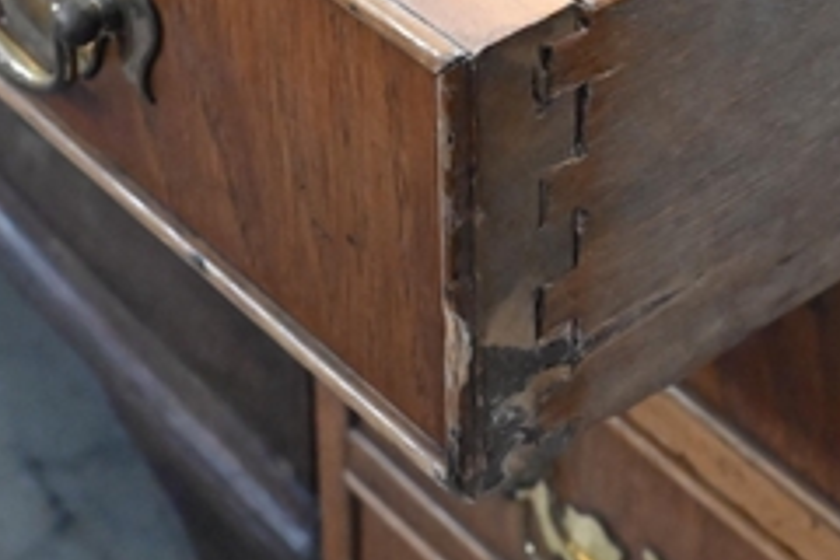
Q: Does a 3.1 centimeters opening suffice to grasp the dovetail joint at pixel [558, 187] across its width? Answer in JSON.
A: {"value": true}
